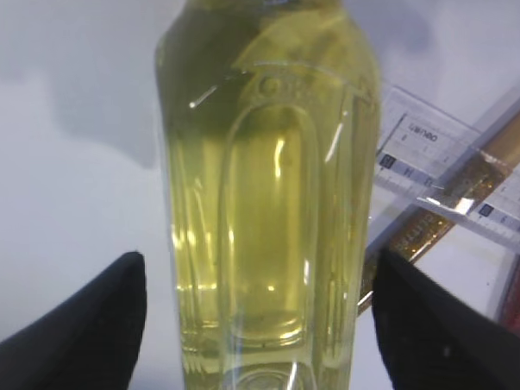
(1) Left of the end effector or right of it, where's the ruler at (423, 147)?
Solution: Right.
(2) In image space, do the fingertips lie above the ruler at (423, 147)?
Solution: No.
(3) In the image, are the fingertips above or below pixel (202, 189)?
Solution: Below.
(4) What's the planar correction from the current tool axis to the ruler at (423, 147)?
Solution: Right 6.4 cm; up 2.1 cm.
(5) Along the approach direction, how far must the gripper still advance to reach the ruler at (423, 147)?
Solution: 5.6 cm.
